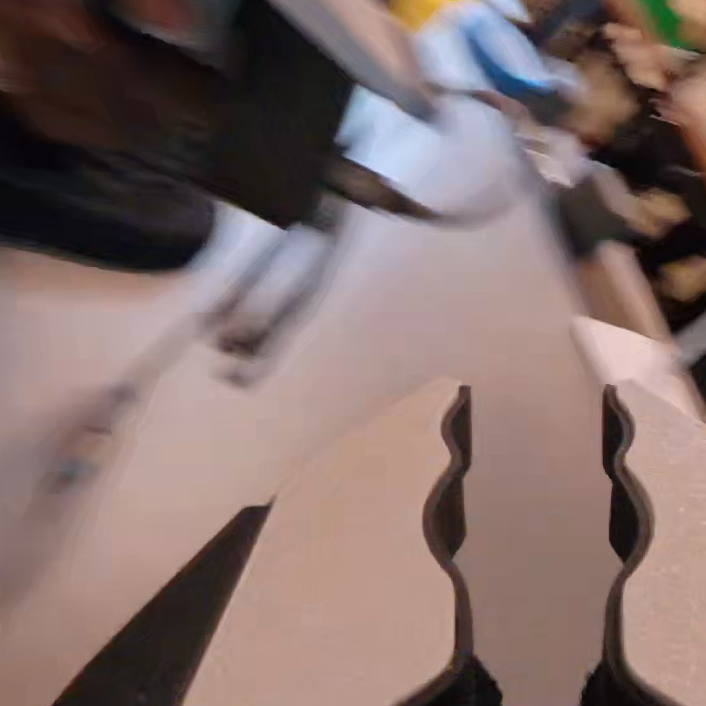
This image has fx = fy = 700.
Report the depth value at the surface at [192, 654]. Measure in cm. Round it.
The surface at [192, 654] sits about 8 cm away.
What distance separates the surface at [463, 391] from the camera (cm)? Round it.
Around 12 cm.
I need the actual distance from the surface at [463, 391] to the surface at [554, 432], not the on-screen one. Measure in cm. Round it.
About 37 cm, straight-line.
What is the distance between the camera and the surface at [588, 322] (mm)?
Roughly 593 mm from the viewpoint.
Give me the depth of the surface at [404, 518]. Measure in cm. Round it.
The surface at [404, 518] sits about 9 cm away.
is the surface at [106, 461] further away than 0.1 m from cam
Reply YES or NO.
YES
